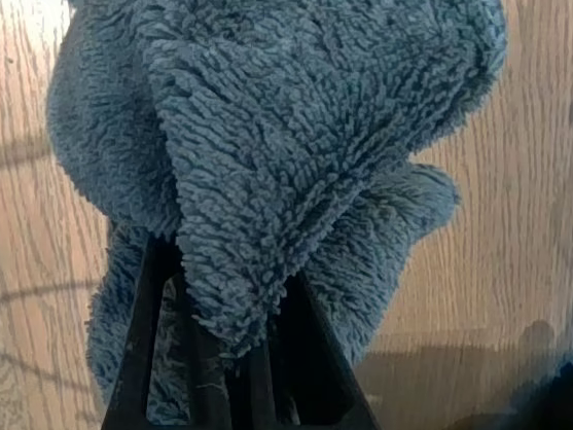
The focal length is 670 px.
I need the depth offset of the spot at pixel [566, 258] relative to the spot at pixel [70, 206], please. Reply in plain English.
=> The spot at pixel [566, 258] sits 80 millimetres further back.
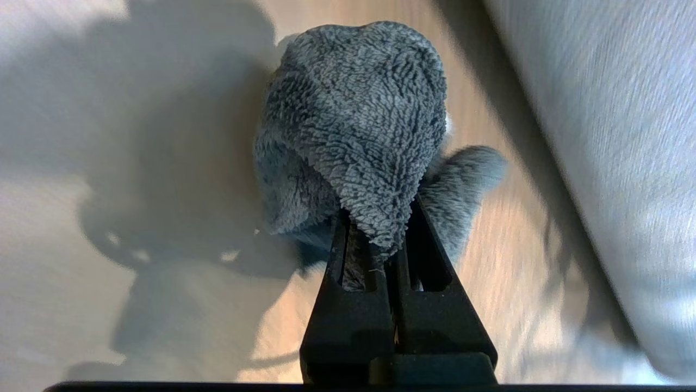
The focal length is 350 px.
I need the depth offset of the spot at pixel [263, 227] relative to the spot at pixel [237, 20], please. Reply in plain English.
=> The spot at pixel [263, 227] sits 32 millimetres further back.
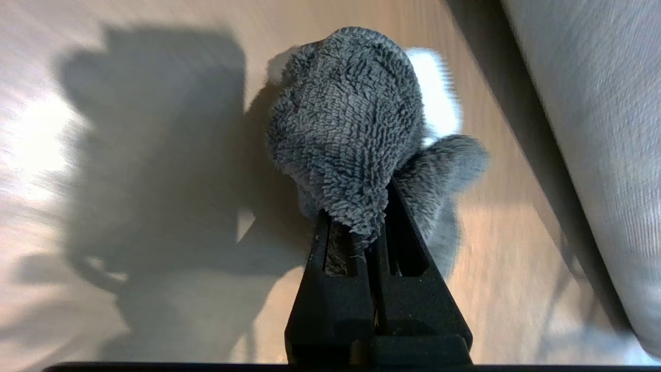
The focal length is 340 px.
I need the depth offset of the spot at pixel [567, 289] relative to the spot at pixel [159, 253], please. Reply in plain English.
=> The spot at pixel [567, 289] sits 193 millimetres further back.
